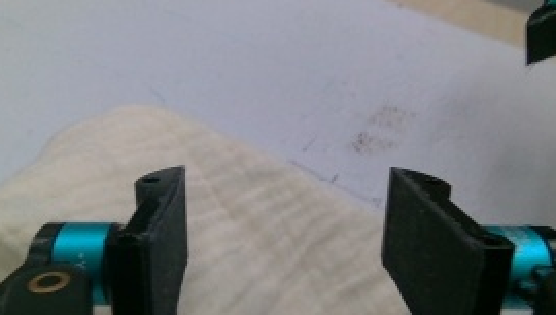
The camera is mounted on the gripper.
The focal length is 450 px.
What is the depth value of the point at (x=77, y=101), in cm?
24 centimetres
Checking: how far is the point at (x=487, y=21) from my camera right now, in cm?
37 centimetres
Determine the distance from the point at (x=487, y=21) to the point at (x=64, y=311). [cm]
39 centimetres
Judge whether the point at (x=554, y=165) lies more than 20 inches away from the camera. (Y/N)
N
